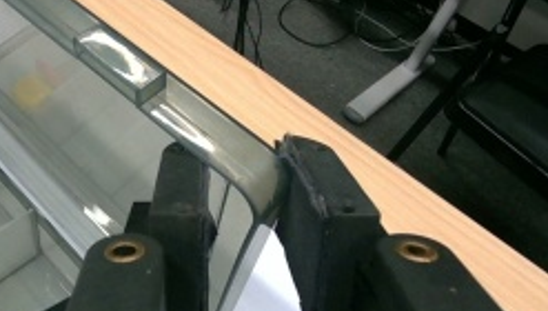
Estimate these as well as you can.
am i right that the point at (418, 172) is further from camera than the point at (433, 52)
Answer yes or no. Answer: no
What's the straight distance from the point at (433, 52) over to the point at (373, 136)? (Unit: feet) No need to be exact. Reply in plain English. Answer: About 2 feet.
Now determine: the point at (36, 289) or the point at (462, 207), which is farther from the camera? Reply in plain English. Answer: I'd go with the point at (462, 207).
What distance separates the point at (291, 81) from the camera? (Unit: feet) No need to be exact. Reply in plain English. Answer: Looks like 5 feet.
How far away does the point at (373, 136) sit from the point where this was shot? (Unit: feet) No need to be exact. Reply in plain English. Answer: About 5 feet.
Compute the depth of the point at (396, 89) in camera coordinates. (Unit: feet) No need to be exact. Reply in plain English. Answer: Looks like 5 feet.
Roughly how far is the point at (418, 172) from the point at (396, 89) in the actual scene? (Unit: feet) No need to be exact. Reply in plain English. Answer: Close to 1 foot.
